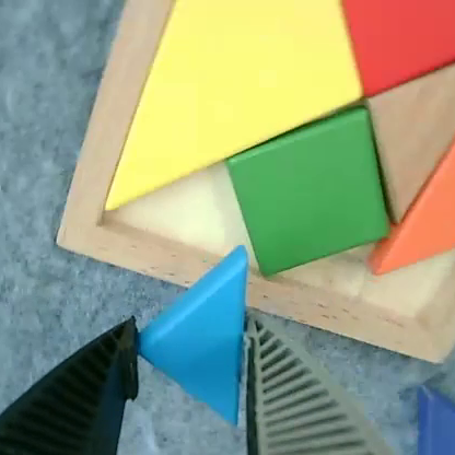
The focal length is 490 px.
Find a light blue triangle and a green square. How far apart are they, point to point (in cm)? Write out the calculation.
Light blue triangle: at (203, 342), depth: about 11.9 cm
Green square: at (314, 186), depth: about 12.5 cm
Gap in the image plane: about 4.8 cm
Depth gap = 12.5 - 11.9 = 0.6 cm
Straight-line distance = sqrt(gap in the image plane^2 + depth gap^2) = sqrt(4.8^2 + 0.6^2) = 4.8 cm
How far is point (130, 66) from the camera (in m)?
0.115
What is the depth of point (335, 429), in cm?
8.7
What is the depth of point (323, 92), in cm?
11.6
